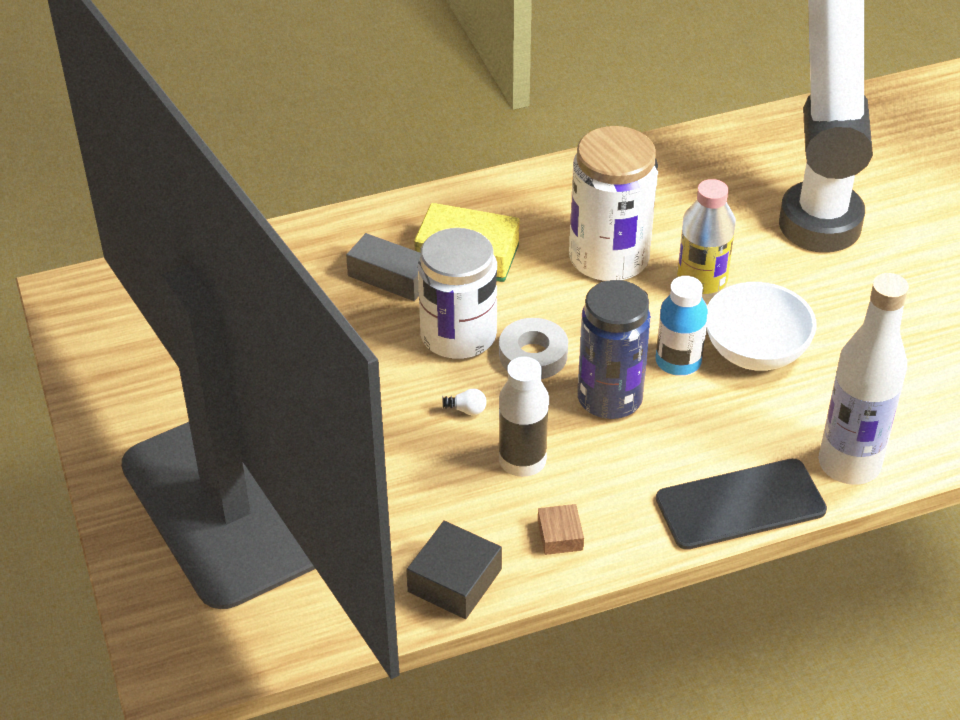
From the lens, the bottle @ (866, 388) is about 1.52 meters away.
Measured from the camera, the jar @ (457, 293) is 1.65 meters away.
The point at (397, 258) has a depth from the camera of 1.79 meters.
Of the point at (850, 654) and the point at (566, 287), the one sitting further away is the point at (850, 654).
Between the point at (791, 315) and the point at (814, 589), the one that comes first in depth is the point at (791, 315).
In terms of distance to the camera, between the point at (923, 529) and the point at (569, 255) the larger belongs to the point at (923, 529).
